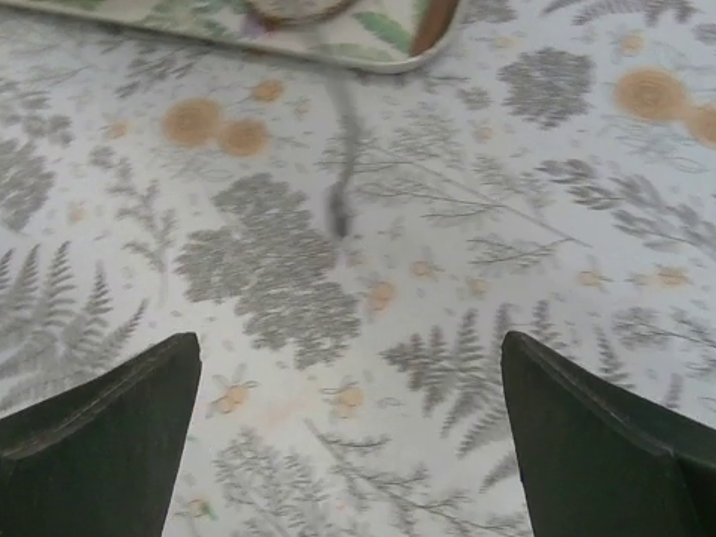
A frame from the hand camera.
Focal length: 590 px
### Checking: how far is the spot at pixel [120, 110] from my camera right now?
Around 40.3 centimeters.

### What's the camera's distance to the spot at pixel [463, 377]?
Around 30.0 centimeters.

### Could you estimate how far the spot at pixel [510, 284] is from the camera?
Around 31.6 centimeters.

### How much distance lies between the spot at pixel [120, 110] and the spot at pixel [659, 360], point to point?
Around 36.7 centimeters.

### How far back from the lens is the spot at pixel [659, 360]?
Around 29.1 centimeters.

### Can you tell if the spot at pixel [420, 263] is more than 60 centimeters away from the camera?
Nope.

